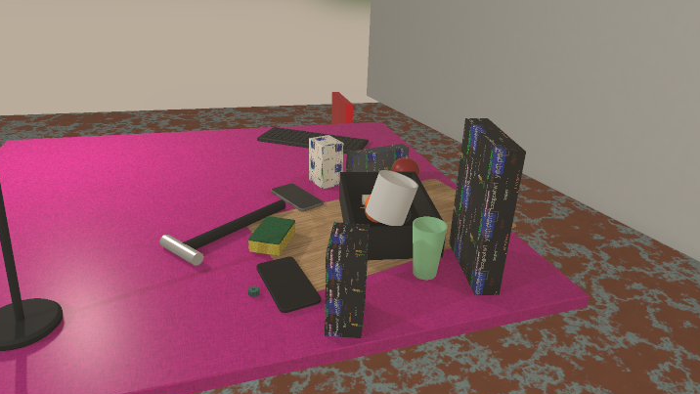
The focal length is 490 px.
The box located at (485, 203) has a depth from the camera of 86 cm.
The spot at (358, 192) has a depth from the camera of 127 cm.
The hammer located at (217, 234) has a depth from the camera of 107 cm.
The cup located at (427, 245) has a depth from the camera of 92 cm.
